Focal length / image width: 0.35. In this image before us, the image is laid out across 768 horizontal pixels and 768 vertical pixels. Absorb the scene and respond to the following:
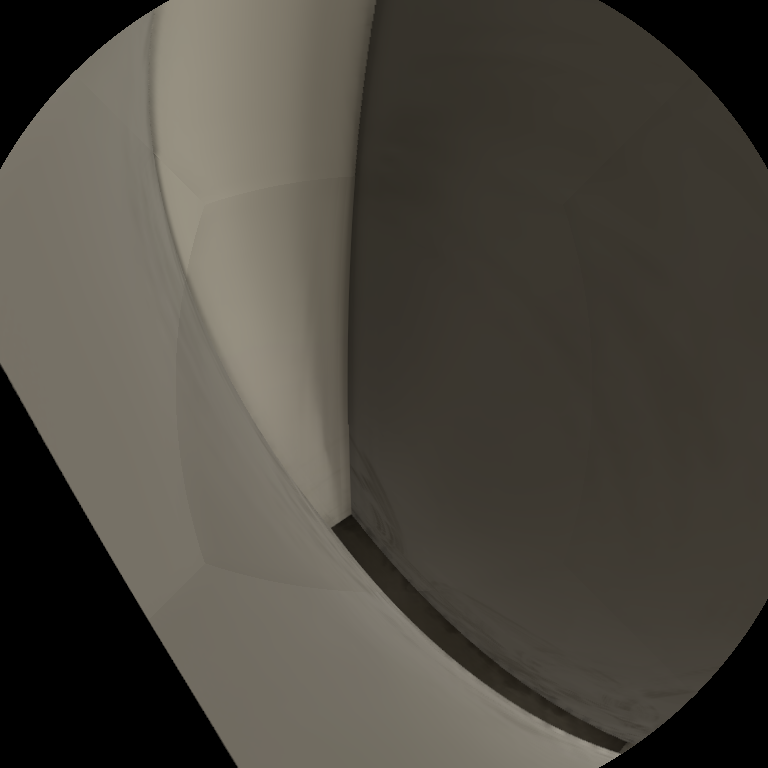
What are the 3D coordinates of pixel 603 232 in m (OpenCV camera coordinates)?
(0.102, -0.070, 0.079)

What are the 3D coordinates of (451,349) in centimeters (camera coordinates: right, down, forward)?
(5.4, -2.8, 20.6)

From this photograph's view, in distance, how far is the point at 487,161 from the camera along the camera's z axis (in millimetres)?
102

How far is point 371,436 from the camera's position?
1.514ft

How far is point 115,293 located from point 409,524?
2.118ft

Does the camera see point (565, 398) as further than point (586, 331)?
Yes

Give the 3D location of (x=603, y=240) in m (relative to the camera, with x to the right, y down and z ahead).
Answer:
(0.103, -0.067, 0.081)

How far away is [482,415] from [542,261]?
13.4 cm

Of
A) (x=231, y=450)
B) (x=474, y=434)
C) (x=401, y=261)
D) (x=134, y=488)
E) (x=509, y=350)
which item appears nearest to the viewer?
(x=134, y=488)

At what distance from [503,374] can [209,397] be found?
0.571 feet

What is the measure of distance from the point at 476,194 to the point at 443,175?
1.09 inches

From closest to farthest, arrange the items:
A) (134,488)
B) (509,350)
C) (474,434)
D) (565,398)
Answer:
(134,488) < (565,398) < (509,350) < (474,434)

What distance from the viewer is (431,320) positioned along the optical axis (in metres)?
0.209

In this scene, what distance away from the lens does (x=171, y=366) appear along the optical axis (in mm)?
43

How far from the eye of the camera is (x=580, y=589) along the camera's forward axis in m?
0.177

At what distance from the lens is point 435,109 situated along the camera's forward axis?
9.9 cm

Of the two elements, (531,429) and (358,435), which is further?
(358,435)

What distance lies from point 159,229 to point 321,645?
151 mm

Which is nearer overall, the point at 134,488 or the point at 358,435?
the point at 134,488

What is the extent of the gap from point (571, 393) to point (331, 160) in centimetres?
24.8

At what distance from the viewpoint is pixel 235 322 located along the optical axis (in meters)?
0.217

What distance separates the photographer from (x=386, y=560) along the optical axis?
1349 millimetres

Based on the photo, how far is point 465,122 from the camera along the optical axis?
94 millimetres
